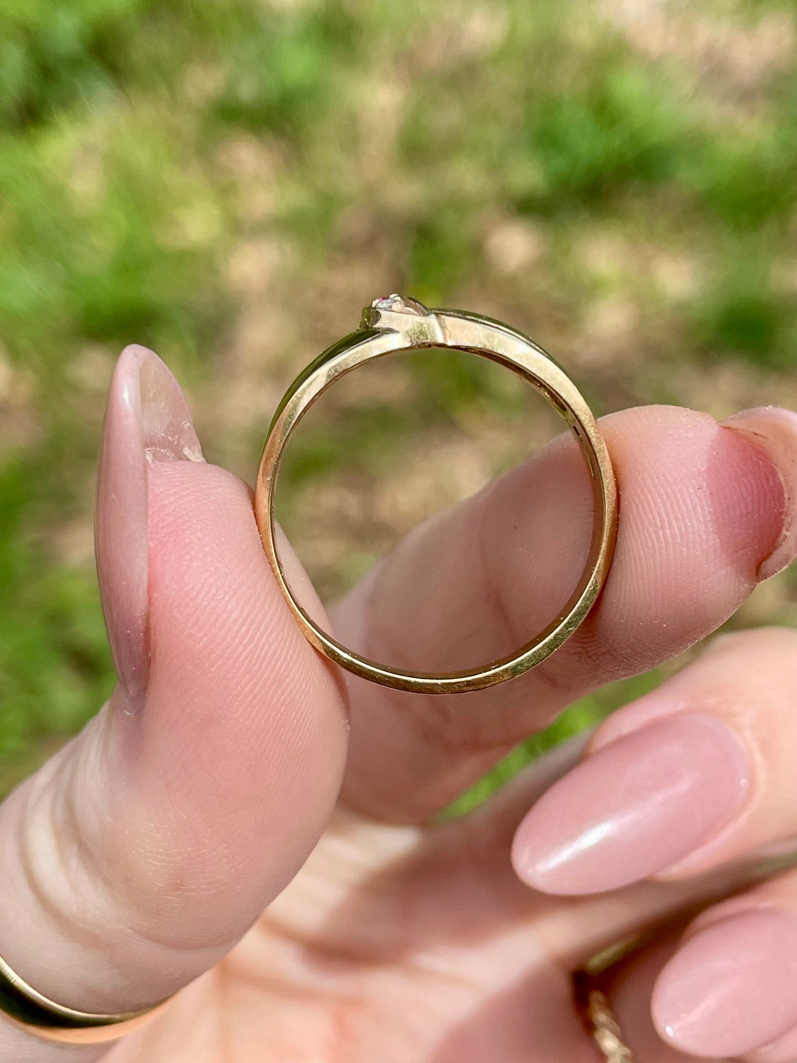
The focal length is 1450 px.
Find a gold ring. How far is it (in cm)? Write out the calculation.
Location: (488, 343)
Edges: (395, 295), (501, 682)
Span in the image = sqrt((501 - 395)^2 + (682 - 295)^2) = 401 px
True span ≈ 2.2 cm
Distance = focal length * true span / span in the image = 1450 * 2.2 / 401 = 8.0 cm
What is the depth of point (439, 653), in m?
0.097
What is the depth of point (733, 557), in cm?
8.3
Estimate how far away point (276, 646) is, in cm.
7.7
